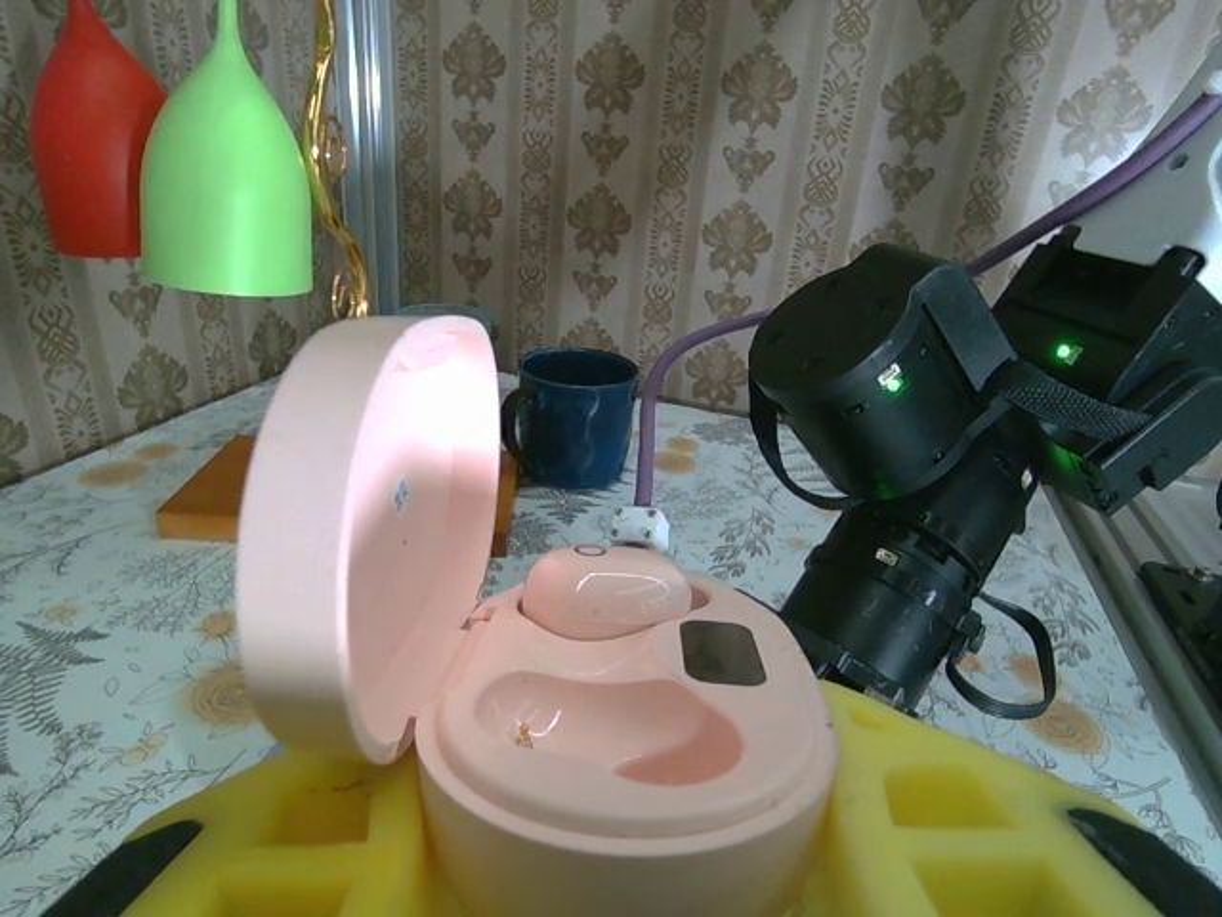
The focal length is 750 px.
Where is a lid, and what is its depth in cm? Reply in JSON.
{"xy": [333, 667], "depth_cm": 5.1}
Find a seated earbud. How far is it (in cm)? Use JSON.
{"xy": [583, 593], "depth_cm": 8.4}
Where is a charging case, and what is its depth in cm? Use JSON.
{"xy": [718, 765], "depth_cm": 6.3}
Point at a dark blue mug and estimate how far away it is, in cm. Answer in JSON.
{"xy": [566, 421], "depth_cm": 52.6}
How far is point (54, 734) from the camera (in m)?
0.313
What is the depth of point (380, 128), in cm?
77.1
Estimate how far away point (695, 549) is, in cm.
49.5
